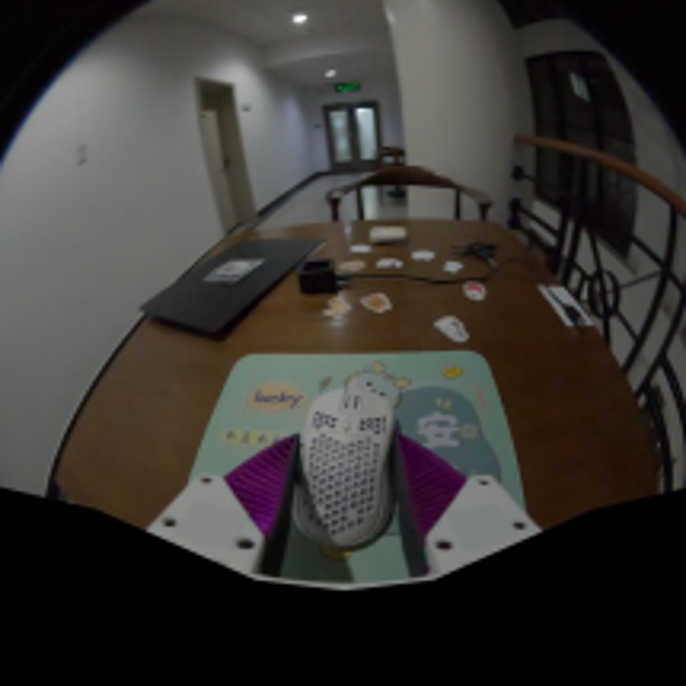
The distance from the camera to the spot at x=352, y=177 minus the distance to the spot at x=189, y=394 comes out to two hundred sixteen inches.
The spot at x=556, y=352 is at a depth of ten inches.
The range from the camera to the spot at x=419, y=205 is sixty-four inches.
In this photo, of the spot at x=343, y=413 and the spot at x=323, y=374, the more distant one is the spot at x=323, y=374.
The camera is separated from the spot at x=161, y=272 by seventy-five inches.
